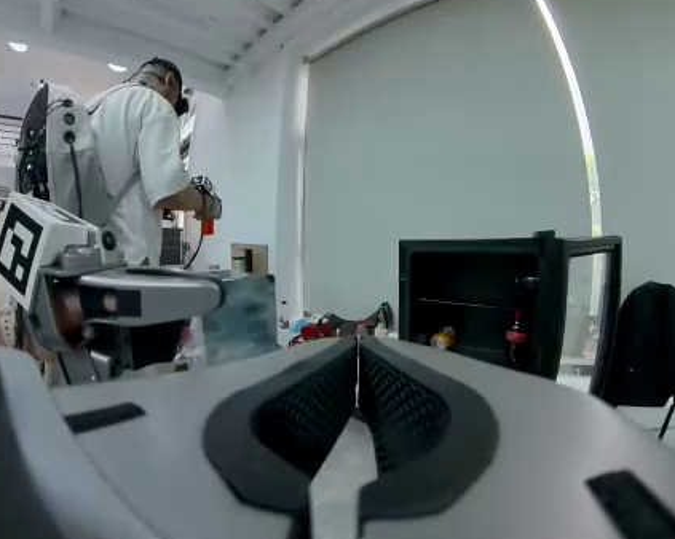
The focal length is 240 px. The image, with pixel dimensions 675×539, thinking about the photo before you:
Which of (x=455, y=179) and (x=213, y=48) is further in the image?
(x=213, y=48)

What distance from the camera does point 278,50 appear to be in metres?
1.600

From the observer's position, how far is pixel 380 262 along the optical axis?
1.376m

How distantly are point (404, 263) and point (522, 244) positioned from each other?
304mm

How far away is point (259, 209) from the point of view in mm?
1790

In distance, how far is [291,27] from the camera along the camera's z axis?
4.533ft

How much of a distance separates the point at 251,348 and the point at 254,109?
1.957 metres

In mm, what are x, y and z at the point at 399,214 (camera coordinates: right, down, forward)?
(341, -298, 1264)

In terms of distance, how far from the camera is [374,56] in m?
1.219

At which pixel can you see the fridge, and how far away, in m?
[498, 319], 0.711 m

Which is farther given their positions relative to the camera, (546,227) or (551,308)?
(546,227)

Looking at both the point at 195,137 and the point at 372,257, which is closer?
the point at 372,257

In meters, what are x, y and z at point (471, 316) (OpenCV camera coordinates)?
(0.464, 0.179, 0.777)

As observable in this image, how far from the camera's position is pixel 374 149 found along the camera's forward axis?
1318 mm

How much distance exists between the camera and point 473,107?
35.95 inches

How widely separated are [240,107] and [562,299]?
8.962ft

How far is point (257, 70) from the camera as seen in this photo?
70.83 inches

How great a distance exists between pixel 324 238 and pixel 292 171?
57.9 centimetres
